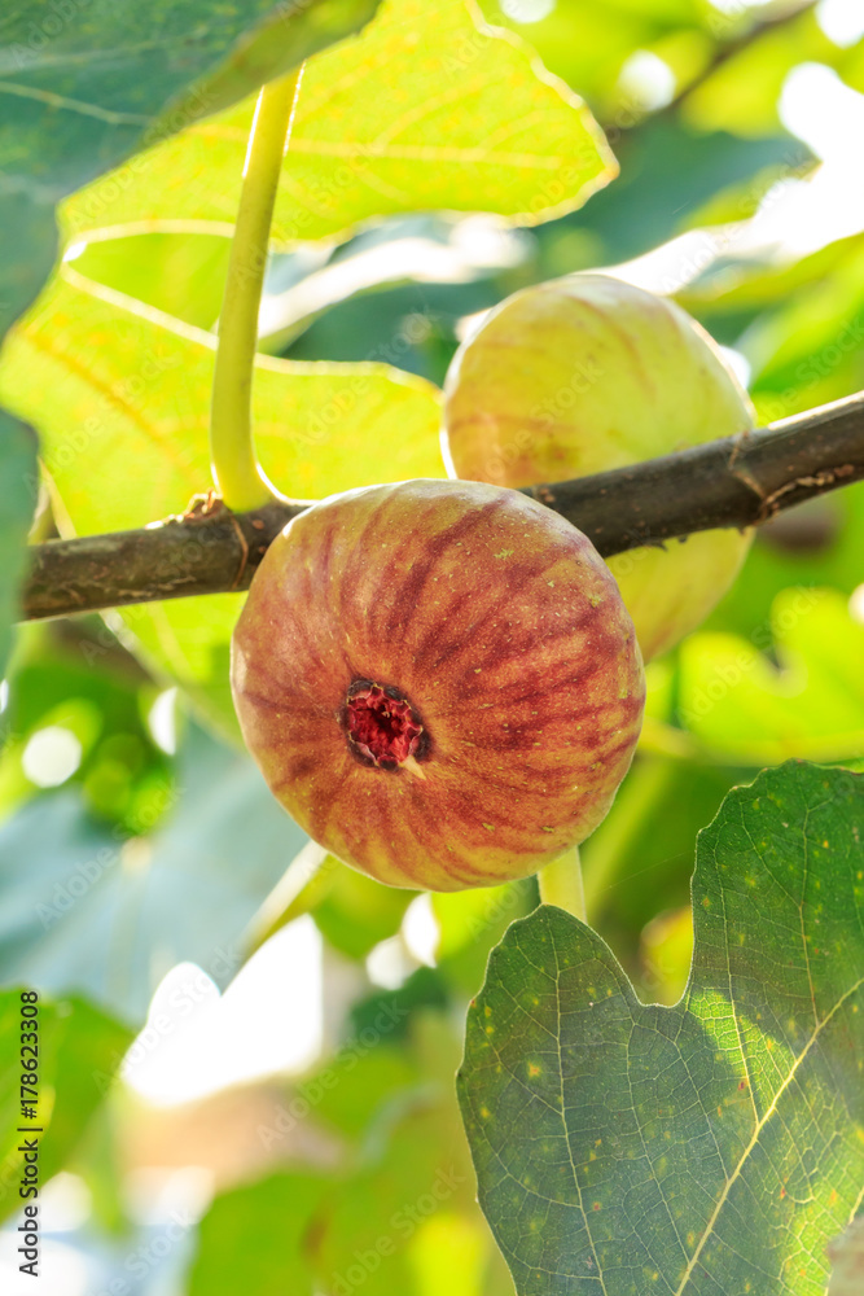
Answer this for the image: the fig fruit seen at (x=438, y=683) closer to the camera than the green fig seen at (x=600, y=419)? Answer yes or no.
Yes.
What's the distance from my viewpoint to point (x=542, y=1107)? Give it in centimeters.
Approx. 20.9 centimeters.
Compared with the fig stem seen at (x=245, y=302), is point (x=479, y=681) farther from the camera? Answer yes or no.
No.
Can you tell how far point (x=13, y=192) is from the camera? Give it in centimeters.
Approx. 18.1 centimeters.
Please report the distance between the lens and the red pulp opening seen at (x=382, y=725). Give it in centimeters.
Approx. 20.4 centimeters.
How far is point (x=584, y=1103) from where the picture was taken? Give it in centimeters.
Approx. 20.9 centimeters.
